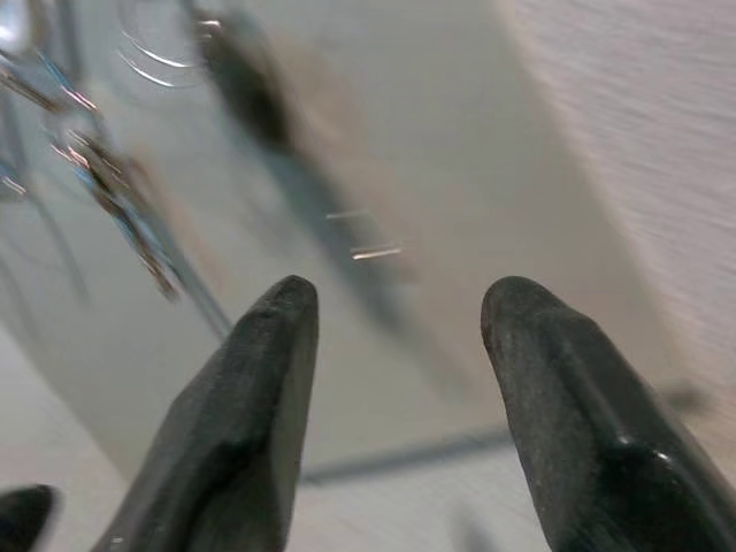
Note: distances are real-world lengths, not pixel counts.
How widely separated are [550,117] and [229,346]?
82mm

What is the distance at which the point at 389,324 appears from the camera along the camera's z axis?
0.14 m

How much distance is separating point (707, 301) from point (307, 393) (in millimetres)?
92

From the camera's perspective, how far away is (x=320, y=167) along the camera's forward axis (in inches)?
4.94

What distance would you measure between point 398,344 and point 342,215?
0.04 metres

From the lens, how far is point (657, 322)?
0.11 metres

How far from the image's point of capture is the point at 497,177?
0.356ft

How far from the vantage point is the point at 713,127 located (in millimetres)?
91

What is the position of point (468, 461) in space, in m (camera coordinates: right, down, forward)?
(0.033, 0.063, 0.152)

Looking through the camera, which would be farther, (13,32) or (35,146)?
(35,146)

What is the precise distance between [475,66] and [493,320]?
0.182ft

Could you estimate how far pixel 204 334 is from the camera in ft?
0.57

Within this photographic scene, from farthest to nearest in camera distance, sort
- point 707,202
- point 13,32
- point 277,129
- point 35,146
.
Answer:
point 35,146
point 13,32
point 277,129
point 707,202

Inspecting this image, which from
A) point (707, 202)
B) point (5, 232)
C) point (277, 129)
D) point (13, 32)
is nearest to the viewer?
point (707, 202)

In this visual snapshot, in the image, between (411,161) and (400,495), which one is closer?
(411,161)

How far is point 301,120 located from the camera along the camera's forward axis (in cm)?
12.1

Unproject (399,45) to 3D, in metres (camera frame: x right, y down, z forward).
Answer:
(0.007, -0.051, 0.105)

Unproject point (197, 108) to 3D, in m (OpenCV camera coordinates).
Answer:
(-0.049, -0.047, 0.133)

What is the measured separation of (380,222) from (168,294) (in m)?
0.10

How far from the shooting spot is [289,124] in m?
0.12

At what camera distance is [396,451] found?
0.539 feet

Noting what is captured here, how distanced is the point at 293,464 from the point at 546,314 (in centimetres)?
4.7

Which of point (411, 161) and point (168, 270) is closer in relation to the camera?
point (411, 161)
